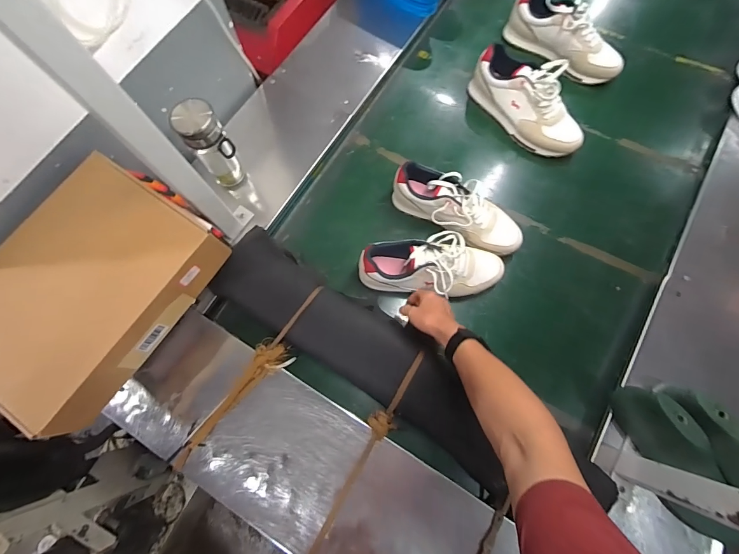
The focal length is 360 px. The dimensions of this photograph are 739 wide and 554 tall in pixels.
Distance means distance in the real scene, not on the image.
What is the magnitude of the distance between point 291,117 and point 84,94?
2.043 feet

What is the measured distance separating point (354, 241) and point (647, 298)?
63.1 cm

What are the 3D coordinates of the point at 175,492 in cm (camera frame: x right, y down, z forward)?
(-55.8, 61.9, 103.7)

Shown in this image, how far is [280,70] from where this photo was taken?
0.912 meters

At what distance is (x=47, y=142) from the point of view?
558 millimetres

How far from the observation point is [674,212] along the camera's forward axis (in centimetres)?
80.7

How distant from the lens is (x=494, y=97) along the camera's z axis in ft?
2.770

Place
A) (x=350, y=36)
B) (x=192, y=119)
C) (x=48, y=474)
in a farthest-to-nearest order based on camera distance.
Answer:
(x=350, y=36) > (x=48, y=474) > (x=192, y=119)

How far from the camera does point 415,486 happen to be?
637 mm

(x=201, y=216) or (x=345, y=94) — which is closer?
(x=201, y=216)

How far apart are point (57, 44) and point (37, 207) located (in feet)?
1.170

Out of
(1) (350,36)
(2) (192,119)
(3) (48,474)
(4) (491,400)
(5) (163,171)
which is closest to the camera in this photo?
(4) (491,400)

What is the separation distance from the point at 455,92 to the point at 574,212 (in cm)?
42.8

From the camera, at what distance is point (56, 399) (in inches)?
19.60

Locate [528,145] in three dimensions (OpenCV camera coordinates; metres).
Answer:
(0.379, -0.314, 0.862)

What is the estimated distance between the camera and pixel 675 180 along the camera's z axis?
848 mm

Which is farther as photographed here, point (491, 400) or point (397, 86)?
point (397, 86)

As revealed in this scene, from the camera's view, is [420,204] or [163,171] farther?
[420,204]

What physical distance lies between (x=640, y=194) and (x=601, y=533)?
2.641 ft

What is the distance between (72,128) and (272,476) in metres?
0.670

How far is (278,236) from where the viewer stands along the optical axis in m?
0.819

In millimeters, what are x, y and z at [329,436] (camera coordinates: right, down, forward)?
(-75, 296, 671)

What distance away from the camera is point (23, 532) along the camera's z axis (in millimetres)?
601
